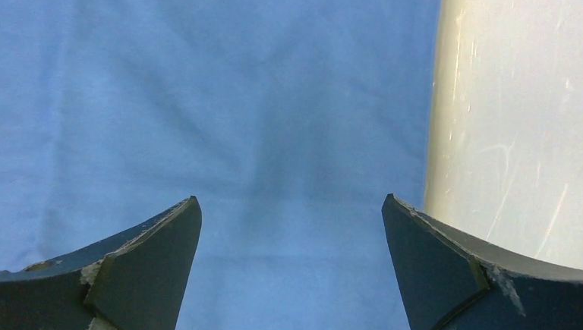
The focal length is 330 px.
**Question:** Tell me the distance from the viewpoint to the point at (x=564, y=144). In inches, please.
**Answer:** 7.4 in

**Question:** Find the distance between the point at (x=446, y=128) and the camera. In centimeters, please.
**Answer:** 28.0 cm

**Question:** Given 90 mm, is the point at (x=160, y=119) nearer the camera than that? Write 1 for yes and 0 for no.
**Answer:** 0

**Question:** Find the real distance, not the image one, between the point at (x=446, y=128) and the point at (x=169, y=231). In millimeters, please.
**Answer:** 249 mm

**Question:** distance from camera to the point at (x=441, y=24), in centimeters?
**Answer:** 28.0 cm

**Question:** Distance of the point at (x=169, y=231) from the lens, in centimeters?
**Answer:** 11.2 cm

